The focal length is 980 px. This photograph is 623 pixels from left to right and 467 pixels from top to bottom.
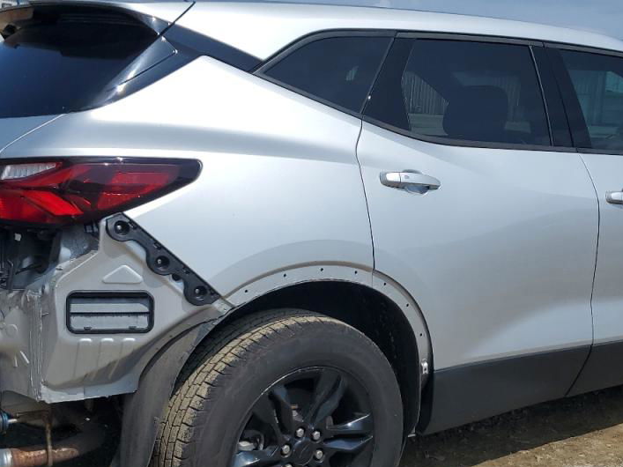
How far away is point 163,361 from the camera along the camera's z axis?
2.88 metres

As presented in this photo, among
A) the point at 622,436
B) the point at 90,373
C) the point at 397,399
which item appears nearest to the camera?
the point at 90,373

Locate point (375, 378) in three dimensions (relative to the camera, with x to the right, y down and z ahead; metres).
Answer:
(0.21, 0.48, 3.22)

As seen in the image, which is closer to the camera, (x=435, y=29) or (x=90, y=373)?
(x=90, y=373)

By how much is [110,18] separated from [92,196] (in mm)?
727

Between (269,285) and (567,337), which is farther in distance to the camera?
(567,337)

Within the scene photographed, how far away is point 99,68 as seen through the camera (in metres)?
3.02

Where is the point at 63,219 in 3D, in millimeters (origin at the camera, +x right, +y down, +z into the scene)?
(-678, -36, 2715)

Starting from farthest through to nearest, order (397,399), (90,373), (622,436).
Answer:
(622,436) → (397,399) → (90,373)

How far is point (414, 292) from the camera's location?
3326 mm

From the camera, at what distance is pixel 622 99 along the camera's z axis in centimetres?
423

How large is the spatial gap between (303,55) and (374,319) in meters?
0.96

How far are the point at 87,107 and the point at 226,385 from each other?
2.97ft

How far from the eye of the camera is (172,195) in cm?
281

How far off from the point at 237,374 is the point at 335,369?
0.37m

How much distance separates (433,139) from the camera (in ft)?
11.4

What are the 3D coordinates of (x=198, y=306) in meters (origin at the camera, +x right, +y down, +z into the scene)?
(-0.33, 0.21, 2.87)

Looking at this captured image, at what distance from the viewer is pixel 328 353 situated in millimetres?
3092

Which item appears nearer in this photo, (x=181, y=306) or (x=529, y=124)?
(x=181, y=306)

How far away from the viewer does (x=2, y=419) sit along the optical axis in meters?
2.90

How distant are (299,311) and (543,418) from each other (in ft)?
7.02

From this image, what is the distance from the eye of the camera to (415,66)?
3.55 m

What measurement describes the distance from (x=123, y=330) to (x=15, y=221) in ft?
1.39
